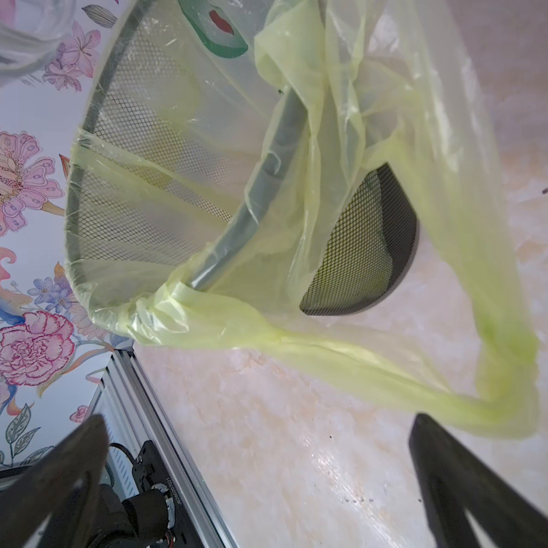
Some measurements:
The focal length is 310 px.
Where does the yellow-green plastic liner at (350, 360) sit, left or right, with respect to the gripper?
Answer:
right
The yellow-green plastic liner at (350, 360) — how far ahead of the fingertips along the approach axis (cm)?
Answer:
3.9
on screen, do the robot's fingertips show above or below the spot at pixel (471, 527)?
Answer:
above
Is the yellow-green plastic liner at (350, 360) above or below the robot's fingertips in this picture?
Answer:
above
